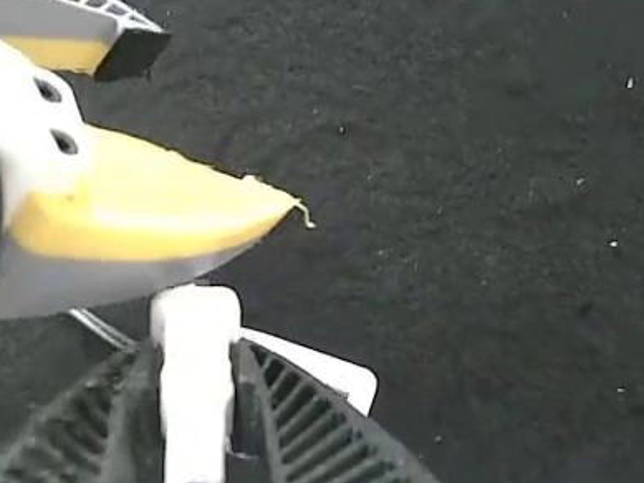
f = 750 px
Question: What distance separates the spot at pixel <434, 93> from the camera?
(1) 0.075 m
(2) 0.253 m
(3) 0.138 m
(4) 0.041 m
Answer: 2

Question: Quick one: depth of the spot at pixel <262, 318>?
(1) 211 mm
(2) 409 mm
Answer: 1

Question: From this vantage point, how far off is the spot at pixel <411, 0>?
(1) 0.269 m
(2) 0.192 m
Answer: 1

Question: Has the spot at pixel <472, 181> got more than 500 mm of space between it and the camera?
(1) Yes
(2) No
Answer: 2

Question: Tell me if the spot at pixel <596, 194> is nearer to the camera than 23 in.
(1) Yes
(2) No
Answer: 1

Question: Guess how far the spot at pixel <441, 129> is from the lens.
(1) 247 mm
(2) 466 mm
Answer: 1

